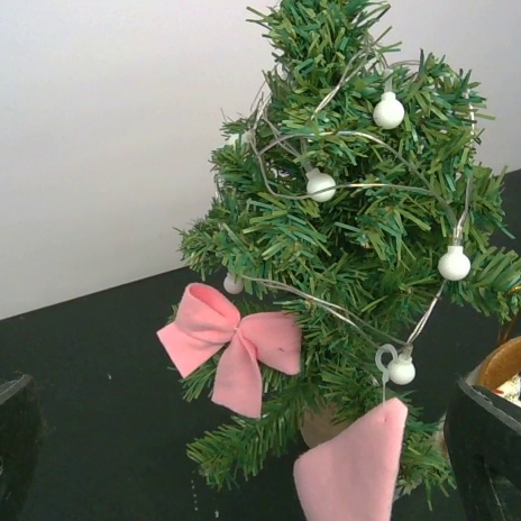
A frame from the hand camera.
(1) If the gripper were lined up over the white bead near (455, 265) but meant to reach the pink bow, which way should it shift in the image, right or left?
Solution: left
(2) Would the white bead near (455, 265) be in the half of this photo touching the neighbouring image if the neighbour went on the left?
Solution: no
